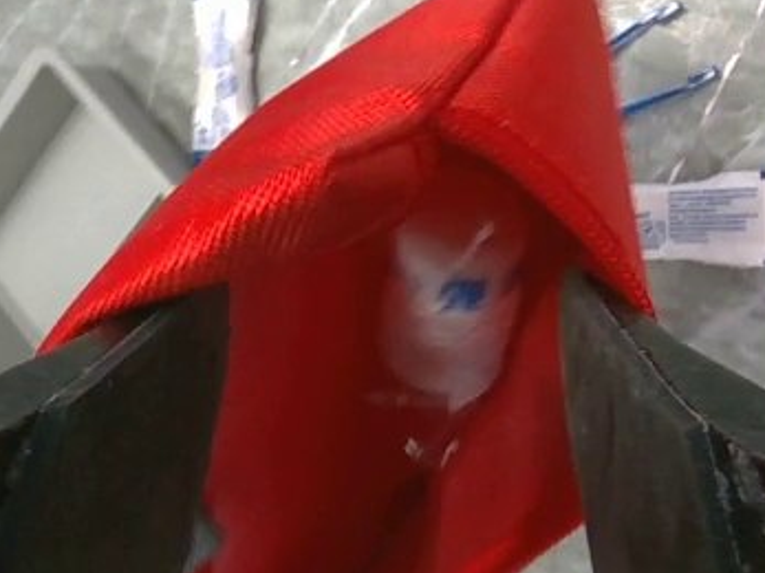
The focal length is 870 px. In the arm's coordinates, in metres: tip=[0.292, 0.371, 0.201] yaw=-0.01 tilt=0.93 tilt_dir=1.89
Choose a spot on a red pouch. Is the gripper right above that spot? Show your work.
Red pouch: pixel (353, 554)
Spot straight below the gripper: (612, 227)
Gap right in the image ≈ -0.019 m
Gap up in the image ≈ -0.058 m
Image right, in the arm's axes = (cos(yaw), sin(yaw)) = (cos(-0.01), sin(-0.01)) = (1.000, -0.010)
Image up, in the arm's axes = (-sin(yaw), cos(yaw)) = (0.010, 1.000)
Move = gap right × image right + gap up × image up = -0.019 × (1.000, -0.010) + (-0.058) × (0.010, 1.000) = (-0.020, -0.058) m
New position = tip + move = (0.292, 0.371) + (-0.020, -0.058) = (0.272, 0.313) m
Distance to move = √((-0.020)² + (-0.058)²) = 0.061 m
Lined up (within 0.02 m)? 0.061 ≥ 0.02, so no
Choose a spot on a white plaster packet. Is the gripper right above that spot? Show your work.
White plaster packet: pixel (726, 219)
Spot straight below the gripper: (612, 227)
Gap right in the image ≈ 0.039 m
Gap up in the image ≈ 0.003 m
Image right, in the arm's axes = (cos(yaw), sin(yaw)) = (cos(-0.01), sin(-0.01)) = (1.000, -0.010)
Image up, in the arm's axes = (-sin(yaw), cos(yaw)) = (0.010, 1.000)
Move = gap right × image right + gap up × image up = 0.039 × (1.000, -0.010) + 0.003 × (0.010, 1.000) = (0.039, 0.003) m
New position = tip + move = (0.292, 0.371) + (0.039, 0.003) = (0.331, 0.374) m
Distance to move = √(0.039² + 0.003²) = 0.039 m
Lined up (within 0.02 m)? 0.039 ≥ 0.02, so no
